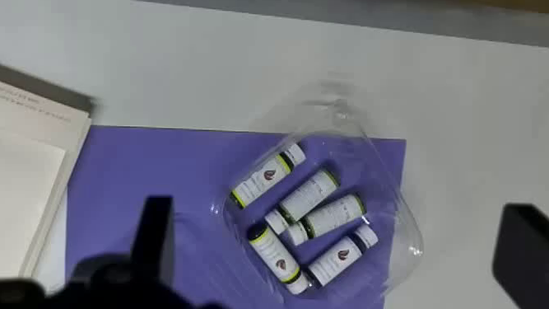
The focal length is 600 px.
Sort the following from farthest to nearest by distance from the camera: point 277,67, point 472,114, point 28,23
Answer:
point 472,114 → point 277,67 → point 28,23

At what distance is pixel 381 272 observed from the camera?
64.3 centimetres

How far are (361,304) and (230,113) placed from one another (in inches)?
9.91

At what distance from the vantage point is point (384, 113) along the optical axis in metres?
0.61

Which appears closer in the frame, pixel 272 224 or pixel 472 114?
pixel 272 224

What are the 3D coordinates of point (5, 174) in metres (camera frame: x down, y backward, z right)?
(0.017, -0.505, -0.232)

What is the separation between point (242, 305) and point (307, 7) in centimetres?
29.7

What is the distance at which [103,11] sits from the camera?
50.9 centimetres

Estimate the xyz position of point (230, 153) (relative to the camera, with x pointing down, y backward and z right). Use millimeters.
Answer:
(-1, -568, -42)

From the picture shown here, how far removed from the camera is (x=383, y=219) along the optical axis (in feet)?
2.04

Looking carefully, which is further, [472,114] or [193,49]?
[472,114]

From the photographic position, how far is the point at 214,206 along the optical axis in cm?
57.3

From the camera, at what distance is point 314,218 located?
1.920 ft

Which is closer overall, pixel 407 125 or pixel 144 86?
pixel 144 86

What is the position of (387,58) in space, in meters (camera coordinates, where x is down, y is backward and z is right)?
(-0.093, -0.601, 0.109)

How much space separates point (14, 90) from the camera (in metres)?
0.47

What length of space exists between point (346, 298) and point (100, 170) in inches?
11.30

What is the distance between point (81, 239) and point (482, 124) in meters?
0.42

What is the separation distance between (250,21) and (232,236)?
0.671 feet

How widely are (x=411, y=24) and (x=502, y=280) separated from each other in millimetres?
474

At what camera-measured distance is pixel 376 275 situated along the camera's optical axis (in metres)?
0.64

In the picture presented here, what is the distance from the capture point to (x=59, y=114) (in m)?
0.48

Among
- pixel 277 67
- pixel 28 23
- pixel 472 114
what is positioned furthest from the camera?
pixel 472 114
